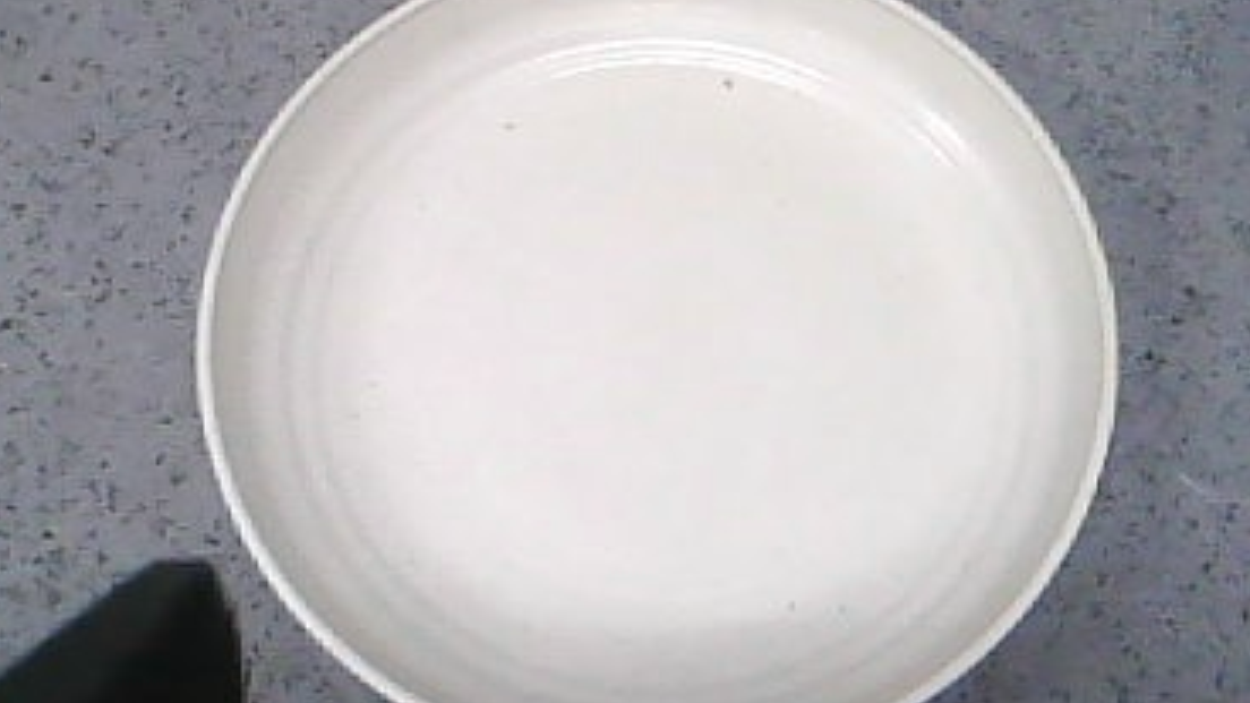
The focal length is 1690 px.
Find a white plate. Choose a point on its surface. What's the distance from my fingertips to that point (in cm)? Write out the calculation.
Where the fingertips would meet: at (787, 651), depth: about 12.0 cm
White plate: at (660, 320), depth: about 37.5 cm
Forward = object depth - fingertip depth = 37.5 - 12.0 = 25.5 cm
Right of the fingertips: about -2.8 cm
Down from the fingertips: about -1.0 cm
Straight-line distance = sqrt(forward^2 + right^2 + down^2) = sqrt(25.5^2 + (-2.8)^2 + (-1.0)^2) = 25.7 cm
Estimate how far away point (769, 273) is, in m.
0.383
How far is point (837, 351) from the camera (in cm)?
37.5
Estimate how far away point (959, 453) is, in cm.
36.5
